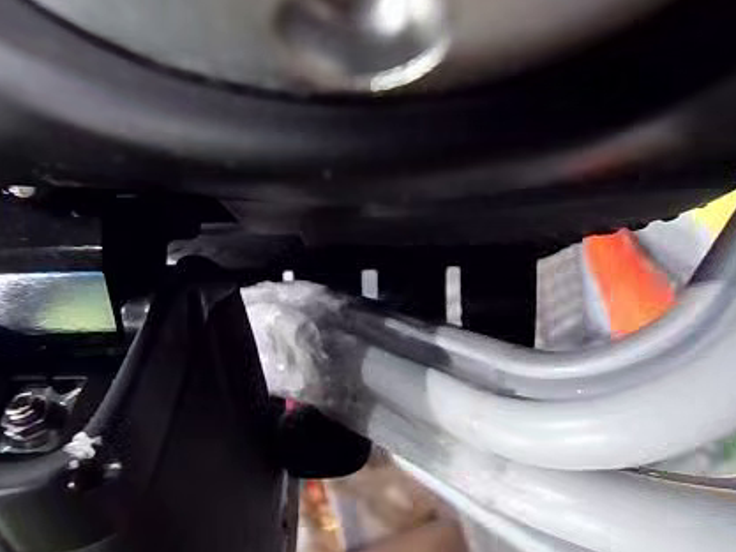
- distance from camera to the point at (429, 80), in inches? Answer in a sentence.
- The depth of the point at (429, 80) is 1.9 in.
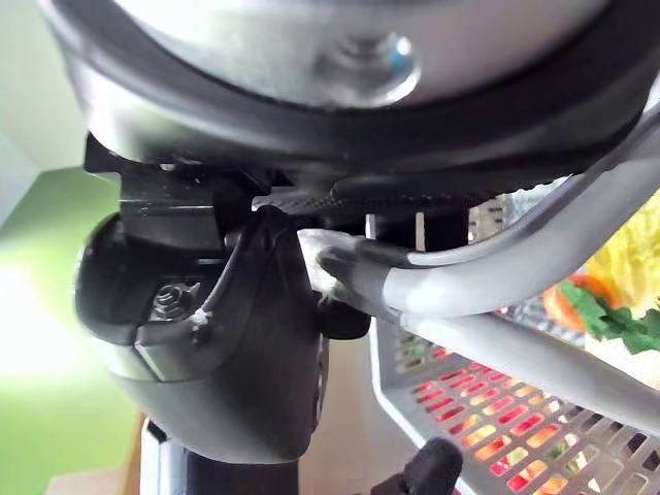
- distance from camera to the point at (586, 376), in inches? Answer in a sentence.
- The depth of the point at (586, 376) is 2.8 in.
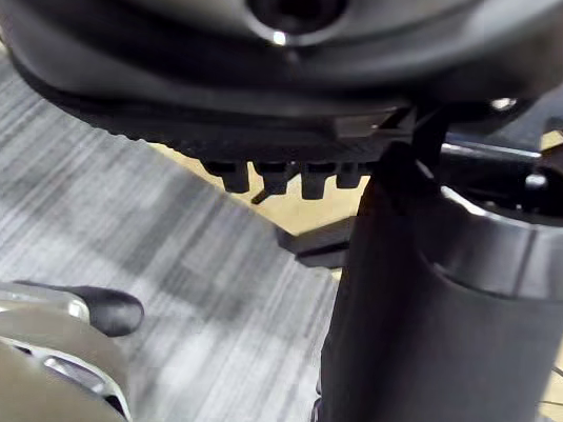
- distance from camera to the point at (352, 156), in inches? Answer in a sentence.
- The depth of the point at (352, 156) is 3.0 in.
